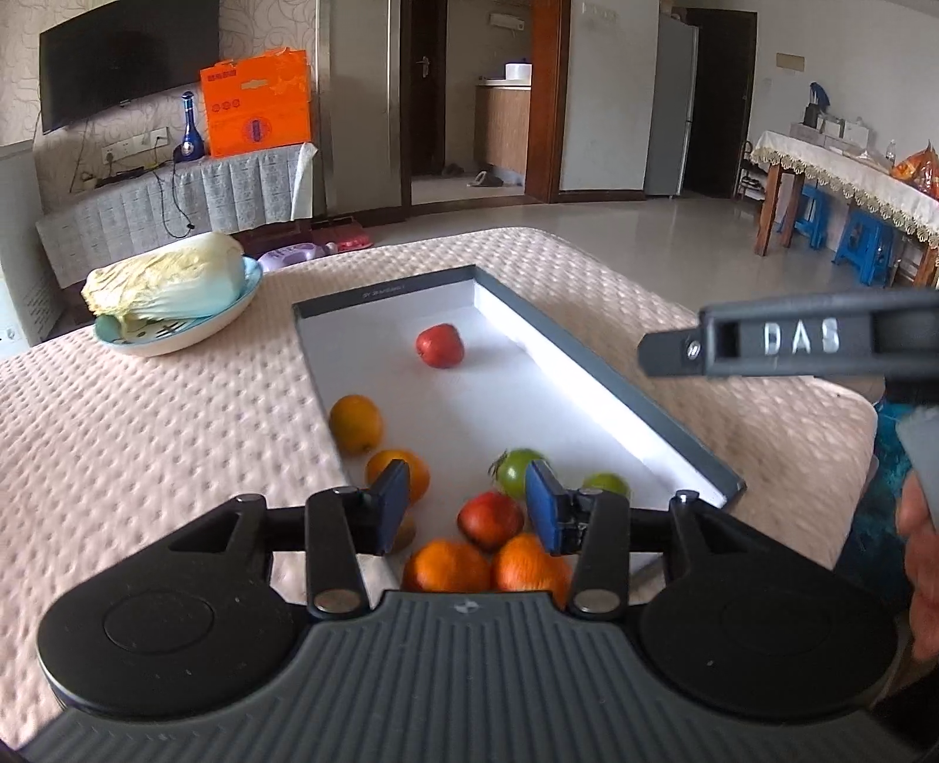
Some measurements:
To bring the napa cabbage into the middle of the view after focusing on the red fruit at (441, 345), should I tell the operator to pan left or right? left
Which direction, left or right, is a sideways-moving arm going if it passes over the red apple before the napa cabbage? left
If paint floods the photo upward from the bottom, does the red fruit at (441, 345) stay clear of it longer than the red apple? yes
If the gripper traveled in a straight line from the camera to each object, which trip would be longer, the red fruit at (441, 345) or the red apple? the red fruit
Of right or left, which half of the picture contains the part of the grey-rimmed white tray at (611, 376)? right
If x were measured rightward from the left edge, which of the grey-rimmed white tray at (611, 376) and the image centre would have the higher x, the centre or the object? the object
